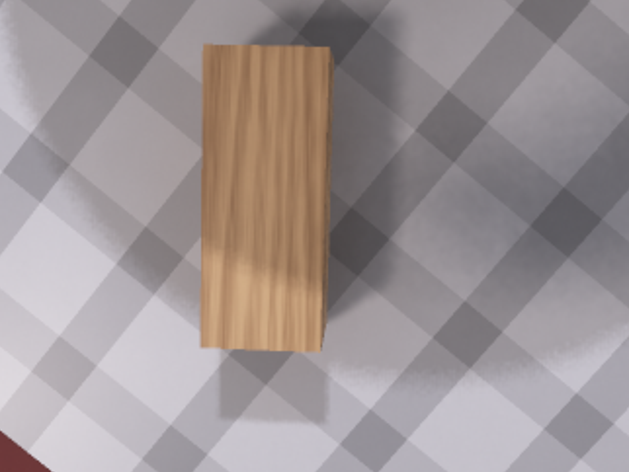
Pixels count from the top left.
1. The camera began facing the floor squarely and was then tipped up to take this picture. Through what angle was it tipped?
7°
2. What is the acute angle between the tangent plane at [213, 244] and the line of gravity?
90°
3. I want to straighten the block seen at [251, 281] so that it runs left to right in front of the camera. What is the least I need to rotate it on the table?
89°
